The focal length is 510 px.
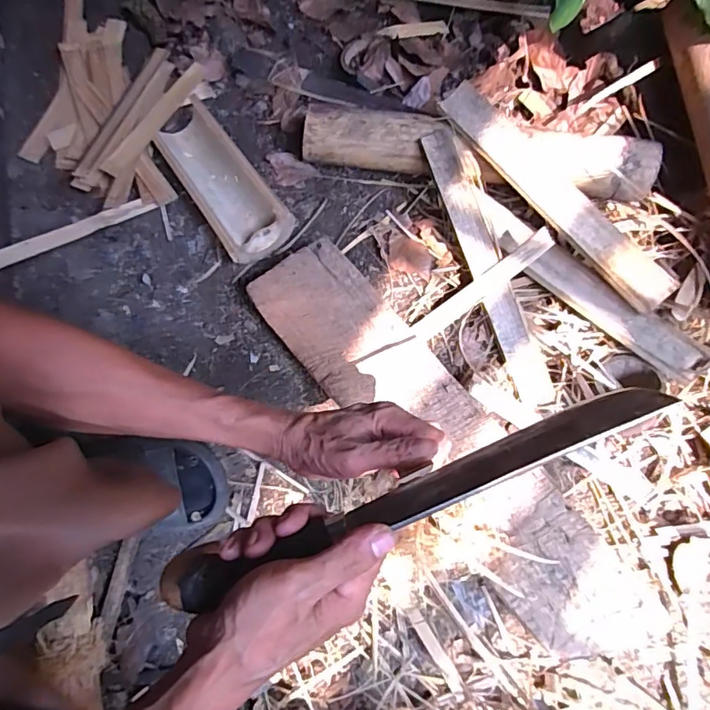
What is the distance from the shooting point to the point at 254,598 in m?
0.265

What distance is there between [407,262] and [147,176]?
14.24 inches

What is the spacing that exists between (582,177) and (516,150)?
0.280ft

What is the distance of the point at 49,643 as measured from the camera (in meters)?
0.510

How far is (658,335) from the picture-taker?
0.589 meters

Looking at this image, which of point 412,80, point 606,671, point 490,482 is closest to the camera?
point 490,482

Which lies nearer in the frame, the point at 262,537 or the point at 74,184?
the point at 262,537

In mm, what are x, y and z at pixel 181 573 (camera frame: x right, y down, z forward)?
(-107, 135, 313)

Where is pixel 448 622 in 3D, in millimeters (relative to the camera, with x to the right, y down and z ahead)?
(103, 295, 560)

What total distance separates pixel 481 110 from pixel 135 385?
20.15 inches

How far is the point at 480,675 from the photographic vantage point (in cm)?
54.0

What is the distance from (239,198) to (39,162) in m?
0.282

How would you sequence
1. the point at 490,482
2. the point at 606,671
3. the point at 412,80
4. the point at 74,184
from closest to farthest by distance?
the point at 490,482
the point at 606,671
the point at 74,184
the point at 412,80

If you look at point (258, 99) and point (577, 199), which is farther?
point (258, 99)

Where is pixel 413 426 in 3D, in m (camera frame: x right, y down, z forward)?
(0.042, 0.051, 0.364)

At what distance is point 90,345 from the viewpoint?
0.352m

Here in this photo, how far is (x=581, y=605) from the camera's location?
1.662 feet

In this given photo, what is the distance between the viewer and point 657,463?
1.935 feet

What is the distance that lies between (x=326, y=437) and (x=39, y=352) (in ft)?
0.657

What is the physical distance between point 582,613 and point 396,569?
0.189 meters

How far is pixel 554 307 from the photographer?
0.623m

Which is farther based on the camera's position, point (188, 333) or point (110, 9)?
point (110, 9)

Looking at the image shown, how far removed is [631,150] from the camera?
612mm
